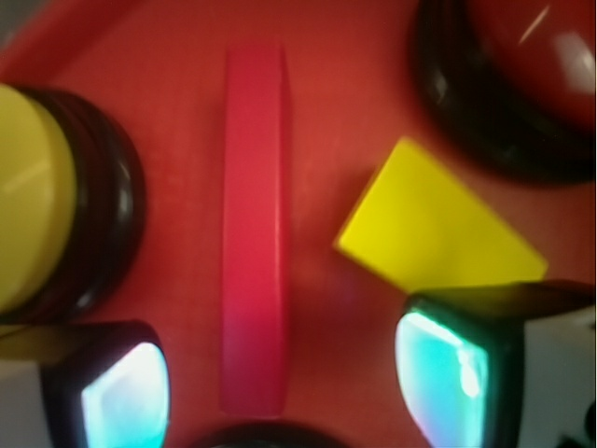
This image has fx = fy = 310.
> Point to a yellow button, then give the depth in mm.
(37, 196), 75 mm
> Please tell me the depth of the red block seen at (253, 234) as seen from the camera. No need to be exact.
74 mm.
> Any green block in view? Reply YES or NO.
NO.
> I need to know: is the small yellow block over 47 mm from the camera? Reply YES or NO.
YES.
